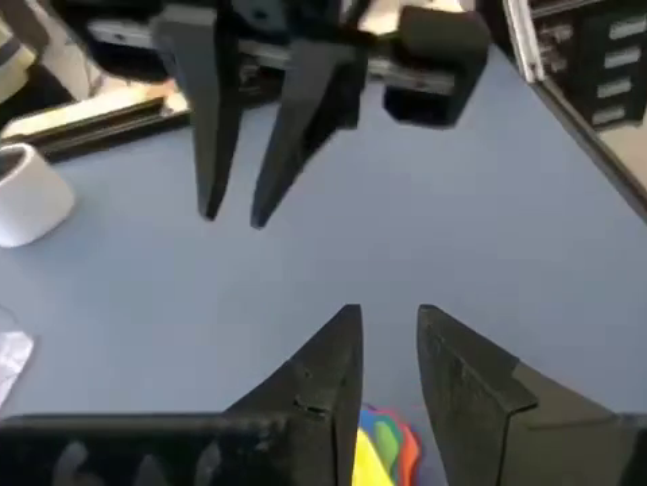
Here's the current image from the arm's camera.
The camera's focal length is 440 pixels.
Estimate depth: the spot at pixel (278, 185).
a) 27.7 cm b) 38.9 cm c) 19.7 cm
Answer:
c
Tell me the distance from the camera to the spot at pixel (177, 411).
a) 147.4 cm b) 31.9 cm c) 68.6 cm d) 316.9 cm
Answer:
b
does the spot at pixel (317, 195) exceed 97 cm in distance from the camera
a) Yes b) No
Answer:
b
Tell me the distance from the viewpoint to the spot at pixel (321, 161).
a) 46.9 cm b) 29.3 cm
Answer:
a
